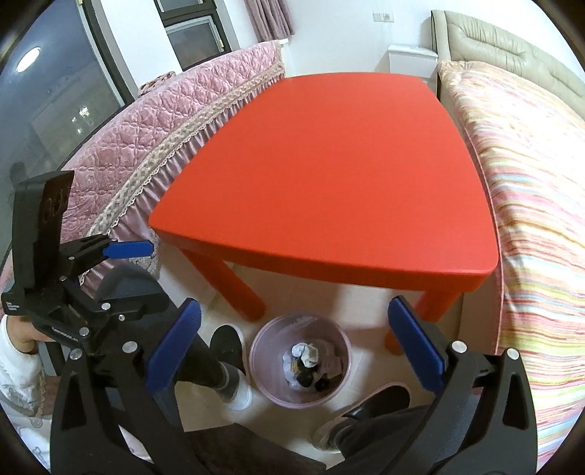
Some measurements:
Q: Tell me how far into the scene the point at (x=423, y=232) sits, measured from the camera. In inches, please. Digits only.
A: 8.3
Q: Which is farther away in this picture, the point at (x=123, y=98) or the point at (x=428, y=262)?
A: point at (x=123, y=98)
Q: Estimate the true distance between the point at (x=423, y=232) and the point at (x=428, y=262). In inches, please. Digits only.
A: 1.5
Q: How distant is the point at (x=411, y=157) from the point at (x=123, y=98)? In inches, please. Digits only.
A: 52.1
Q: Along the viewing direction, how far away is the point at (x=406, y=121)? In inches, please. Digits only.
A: 13.6
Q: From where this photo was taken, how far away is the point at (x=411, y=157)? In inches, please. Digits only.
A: 11.1
